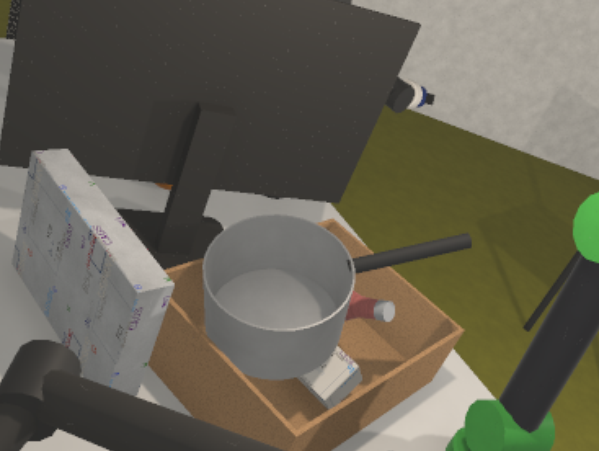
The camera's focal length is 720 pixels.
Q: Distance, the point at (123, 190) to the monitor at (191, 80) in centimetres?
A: 34.7
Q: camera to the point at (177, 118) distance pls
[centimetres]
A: 107.5
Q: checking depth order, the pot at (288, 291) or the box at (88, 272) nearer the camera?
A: box
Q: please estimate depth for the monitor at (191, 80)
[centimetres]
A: 104.4
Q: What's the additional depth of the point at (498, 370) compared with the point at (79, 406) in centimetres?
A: 181.9
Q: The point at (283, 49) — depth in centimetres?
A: 105.8
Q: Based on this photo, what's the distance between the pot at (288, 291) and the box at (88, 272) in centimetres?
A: 29.5
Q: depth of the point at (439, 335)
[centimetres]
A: 114.5
